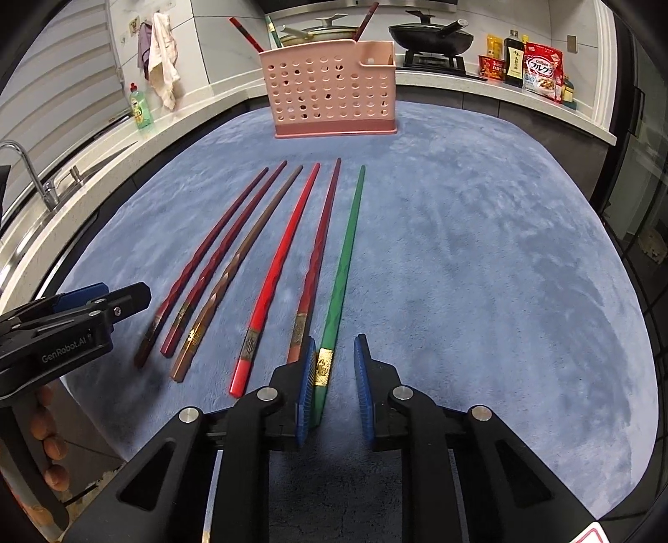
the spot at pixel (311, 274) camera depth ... 164 millimeters
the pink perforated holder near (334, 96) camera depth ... 285 millimeters
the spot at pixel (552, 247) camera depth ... 163 millimeters
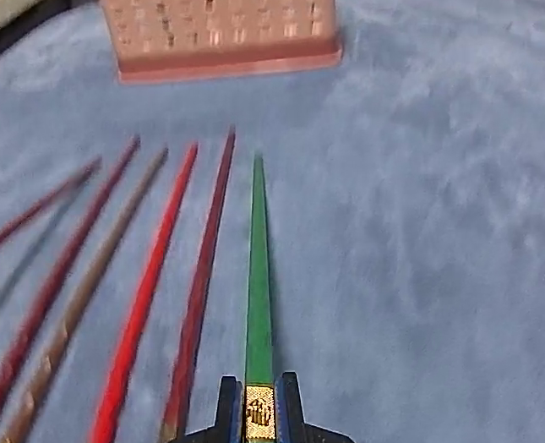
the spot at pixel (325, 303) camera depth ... 218 millimeters
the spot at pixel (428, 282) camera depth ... 219 millimeters
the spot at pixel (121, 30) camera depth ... 390 millimeters
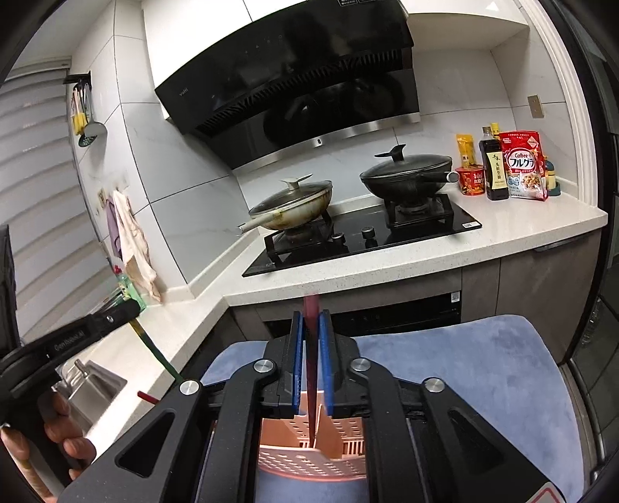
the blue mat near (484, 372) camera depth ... 270 millimeters
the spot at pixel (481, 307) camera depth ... 545 millimeters
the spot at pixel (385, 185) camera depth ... 665 millimeters
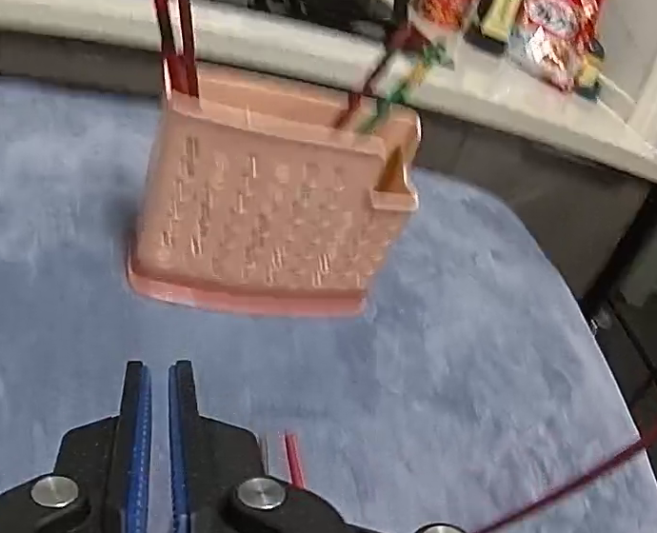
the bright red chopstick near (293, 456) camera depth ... 338 millimeters
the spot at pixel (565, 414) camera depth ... 468 millimeters
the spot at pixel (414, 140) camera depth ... 424 millimeters
